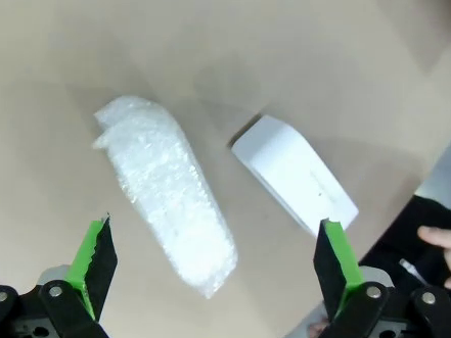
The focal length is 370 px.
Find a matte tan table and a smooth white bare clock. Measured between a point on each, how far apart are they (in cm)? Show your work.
Matte tan table: at (21, 75), depth: about 29.4 cm
Smooth white bare clock: at (294, 173), depth: about 30.1 cm
Difference across the image: about 24.7 cm
Depth difference = 30.1 - 29.4 = 0.7 cm
Straight-line distance = sqrt(difference across the image^2 + depth difference^2) = sqrt(24.7^2 + 0.7^2) = 24.7 cm
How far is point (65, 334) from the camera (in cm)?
7.7
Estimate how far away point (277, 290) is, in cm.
42.6
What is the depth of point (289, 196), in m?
0.31
